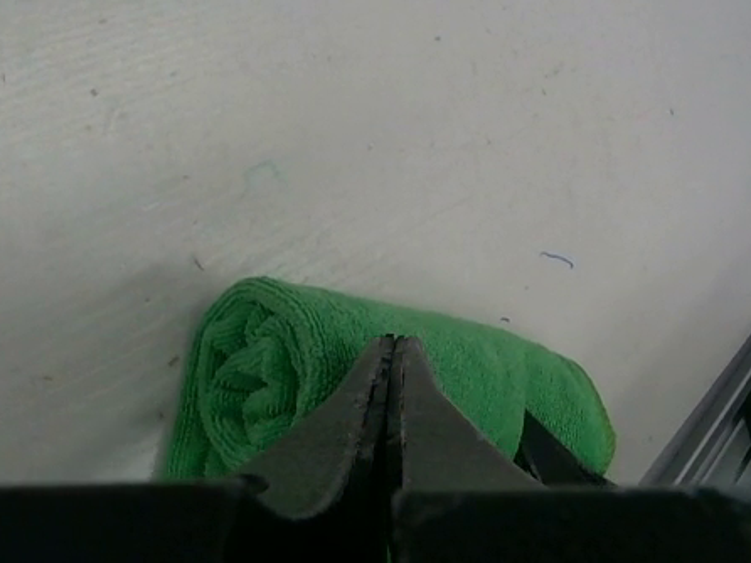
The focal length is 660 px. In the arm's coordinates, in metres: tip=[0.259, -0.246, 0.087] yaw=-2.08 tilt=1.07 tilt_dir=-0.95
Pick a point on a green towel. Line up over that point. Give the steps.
Green towel: at (278, 346)
Where the gripper would land: (252, 324)
Offset right in the image ≈ -0.013 m (measured parallel to the ground, though from here the point appears right of the landing spot)
Offset up in the image ≈ -0.003 m
Image right, in the arm's axes = (cos(yaw), sin(yaw)) = (cos(-2.08), sin(-2.08)) = (-0.487, -0.873)
Image up, in the arm's axes = (-sin(yaw), cos(yaw)) = (0.873, -0.487)
Move = offset right * image right + offset up * image up = -0.013 * (-0.487, -0.873) + (-0.003) * (0.873, -0.487) = (0.004, 0.013) m
Goal = tip + move = (0.259, -0.246) + (0.004, 0.013) = (0.263, -0.233) m
Distance to move = sqrt(0.004^2 + 0.013^2) = 0.014 m
Lined up before moving (within 0.02 m)? 0.014 < 0.02, so yes
